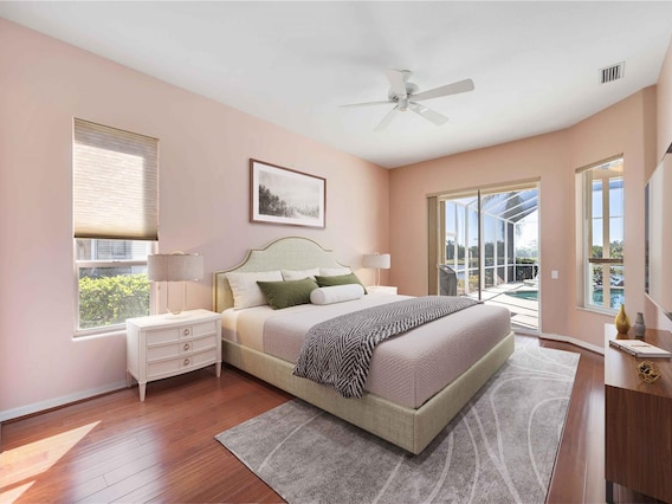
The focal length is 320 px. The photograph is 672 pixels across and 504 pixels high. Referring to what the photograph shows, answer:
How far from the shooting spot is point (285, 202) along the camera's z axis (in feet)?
14.2

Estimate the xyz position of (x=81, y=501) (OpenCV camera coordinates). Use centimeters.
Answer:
(-126, 124, 160)

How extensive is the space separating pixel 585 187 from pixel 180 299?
508 cm

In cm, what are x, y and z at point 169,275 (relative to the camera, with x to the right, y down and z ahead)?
(-142, 20, 273)

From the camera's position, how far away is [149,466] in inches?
72.4

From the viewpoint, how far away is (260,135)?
13.2 feet

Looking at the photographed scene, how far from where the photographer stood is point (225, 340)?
11.0 ft

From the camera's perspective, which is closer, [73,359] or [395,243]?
[73,359]

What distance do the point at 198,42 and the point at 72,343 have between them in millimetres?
2636

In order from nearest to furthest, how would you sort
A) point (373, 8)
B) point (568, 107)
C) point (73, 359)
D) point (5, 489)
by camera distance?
point (5, 489)
point (373, 8)
point (73, 359)
point (568, 107)

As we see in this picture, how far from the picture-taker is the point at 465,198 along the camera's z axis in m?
5.43

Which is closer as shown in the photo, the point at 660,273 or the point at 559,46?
the point at 660,273

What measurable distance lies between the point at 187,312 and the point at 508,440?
2874 millimetres

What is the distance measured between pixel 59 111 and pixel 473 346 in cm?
381

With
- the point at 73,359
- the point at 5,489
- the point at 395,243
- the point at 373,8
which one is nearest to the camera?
the point at 5,489

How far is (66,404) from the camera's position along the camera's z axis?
8.38 feet

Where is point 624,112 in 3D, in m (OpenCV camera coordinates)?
(3.13, -1.51, 3.35)

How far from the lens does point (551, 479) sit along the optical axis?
1687mm

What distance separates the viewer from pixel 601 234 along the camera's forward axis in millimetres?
3845

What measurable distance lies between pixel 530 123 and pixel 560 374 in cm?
301

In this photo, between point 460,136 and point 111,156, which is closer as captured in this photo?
point 111,156

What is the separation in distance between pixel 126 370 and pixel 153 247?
1140 mm

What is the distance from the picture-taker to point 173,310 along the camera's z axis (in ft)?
10.5
